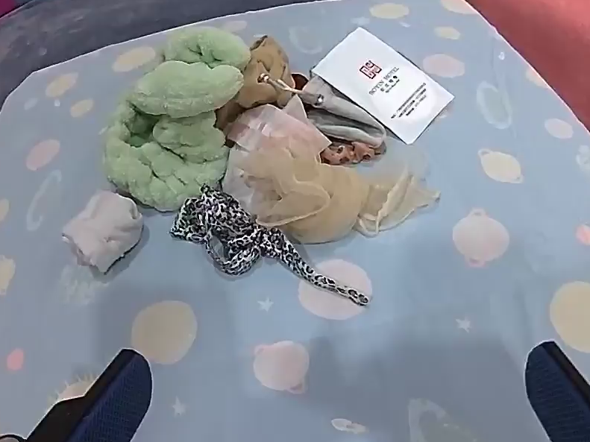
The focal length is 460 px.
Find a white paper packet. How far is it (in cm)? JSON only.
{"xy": [385, 85], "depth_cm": 39.7}
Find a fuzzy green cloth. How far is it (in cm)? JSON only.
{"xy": [170, 126], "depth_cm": 33.1}
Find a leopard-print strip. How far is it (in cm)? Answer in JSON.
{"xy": [252, 245], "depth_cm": 30.9}
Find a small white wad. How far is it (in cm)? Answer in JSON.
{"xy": [103, 230], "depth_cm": 30.8}
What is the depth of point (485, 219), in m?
0.333
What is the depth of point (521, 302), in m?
0.287
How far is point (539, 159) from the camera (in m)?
0.371
